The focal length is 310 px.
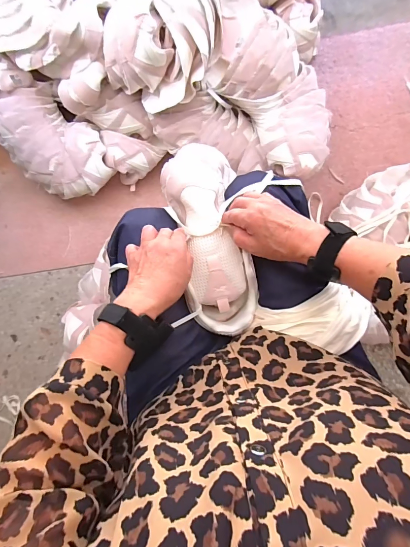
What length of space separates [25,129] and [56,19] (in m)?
0.24

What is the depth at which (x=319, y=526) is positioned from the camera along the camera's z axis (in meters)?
0.17

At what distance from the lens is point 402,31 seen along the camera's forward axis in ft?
2.74

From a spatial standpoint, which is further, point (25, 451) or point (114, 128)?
point (114, 128)

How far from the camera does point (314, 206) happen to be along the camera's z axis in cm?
85.8

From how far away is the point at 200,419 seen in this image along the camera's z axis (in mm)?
303

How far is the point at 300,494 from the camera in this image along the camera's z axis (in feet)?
0.62

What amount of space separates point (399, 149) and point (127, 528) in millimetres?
1000

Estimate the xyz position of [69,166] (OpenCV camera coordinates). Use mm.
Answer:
(-338, -266, 783)

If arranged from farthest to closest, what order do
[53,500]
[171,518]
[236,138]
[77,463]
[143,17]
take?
[236,138]
[143,17]
[77,463]
[53,500]
[171,518]

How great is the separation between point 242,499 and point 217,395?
14.0 centimetres

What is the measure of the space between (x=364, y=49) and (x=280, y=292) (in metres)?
0.81

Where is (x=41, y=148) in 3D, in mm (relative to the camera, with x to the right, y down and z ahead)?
(-400, -305, 770)

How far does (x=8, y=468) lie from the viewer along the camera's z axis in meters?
0.24

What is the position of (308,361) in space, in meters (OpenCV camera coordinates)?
(0.118, 0.100, 0.359)

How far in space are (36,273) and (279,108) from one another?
30.71 inches

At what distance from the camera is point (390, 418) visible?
0.785ft

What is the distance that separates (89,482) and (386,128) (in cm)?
99.8

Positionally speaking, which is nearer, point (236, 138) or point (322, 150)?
point (322, 150)

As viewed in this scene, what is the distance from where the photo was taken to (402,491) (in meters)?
0.18

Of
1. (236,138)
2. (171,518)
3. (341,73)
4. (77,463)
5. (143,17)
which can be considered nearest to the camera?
(171,518)

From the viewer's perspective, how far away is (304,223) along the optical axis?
1.184ft

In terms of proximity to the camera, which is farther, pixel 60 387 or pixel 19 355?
pixel 19 355
